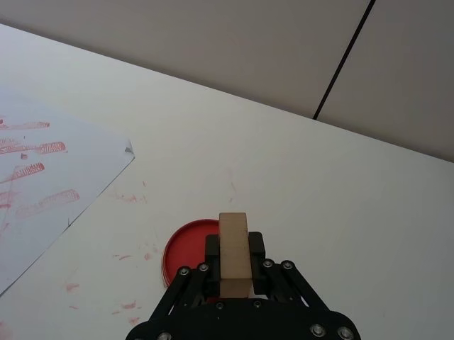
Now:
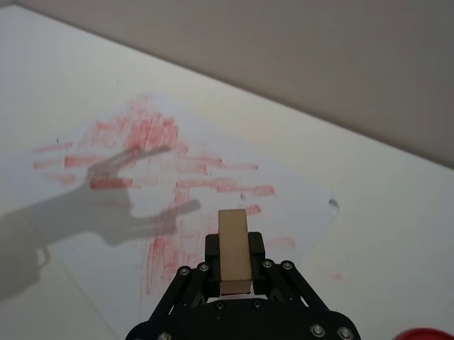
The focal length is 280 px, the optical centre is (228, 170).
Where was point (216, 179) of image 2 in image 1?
out of view
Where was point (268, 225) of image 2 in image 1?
[52, 180]
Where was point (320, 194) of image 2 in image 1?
[117, 144]
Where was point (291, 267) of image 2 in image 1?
on the gripper
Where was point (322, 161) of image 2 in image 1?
[124, 115]
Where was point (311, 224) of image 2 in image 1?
[102, 173]
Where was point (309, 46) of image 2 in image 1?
out of view
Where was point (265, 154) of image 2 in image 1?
[60, 113]
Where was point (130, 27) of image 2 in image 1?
out of view
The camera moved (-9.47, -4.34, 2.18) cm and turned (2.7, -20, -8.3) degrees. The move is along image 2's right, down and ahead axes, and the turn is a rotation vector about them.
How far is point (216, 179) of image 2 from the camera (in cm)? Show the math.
Match in image 1: out of view, so can't triangulate
Depth by eye: about 27.4 cm
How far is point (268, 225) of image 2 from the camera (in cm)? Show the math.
Match in image 1: (52, 180)
Lens distortion: small
With the camera's turn undone = (52, 180) rotated by (-2.7, 20, 8.3) degrees = (167, 175)
Parallax in x = 167 - 268 = -101 px
Pixels from centre = 167 - 228 = -61 px
Depth = (focal length * move right - pixels from centre * move ahead) / parallax = (280 * (-9.47) - (-61) * 2.18) / (-101) = (-2651.6 - (-132.98)) / (-101) = -2518.62 / (-101) = 24.9 cm
